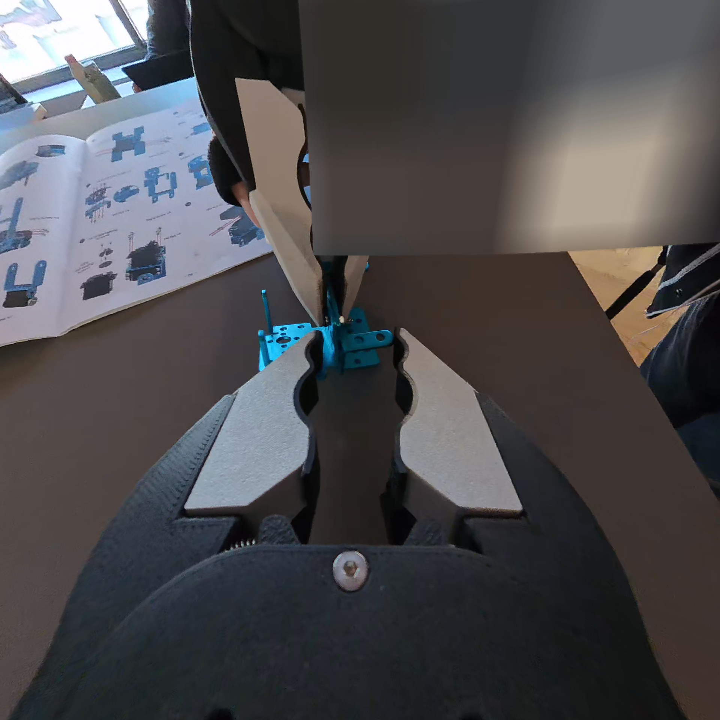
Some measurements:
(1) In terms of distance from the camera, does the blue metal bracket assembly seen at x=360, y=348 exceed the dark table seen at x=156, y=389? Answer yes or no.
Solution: No
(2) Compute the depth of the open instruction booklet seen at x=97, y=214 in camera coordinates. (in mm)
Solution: Looks like 278 millimetres.
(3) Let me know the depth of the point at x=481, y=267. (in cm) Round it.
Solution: Estimated at 19 centimetres.
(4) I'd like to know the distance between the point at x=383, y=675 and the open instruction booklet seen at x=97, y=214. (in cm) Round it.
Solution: My estimate is 38 centimetres.
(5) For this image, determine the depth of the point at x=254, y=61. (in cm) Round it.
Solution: Estimated at 12 centimetres.
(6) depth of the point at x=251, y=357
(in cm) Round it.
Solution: That's 19 centimetres.
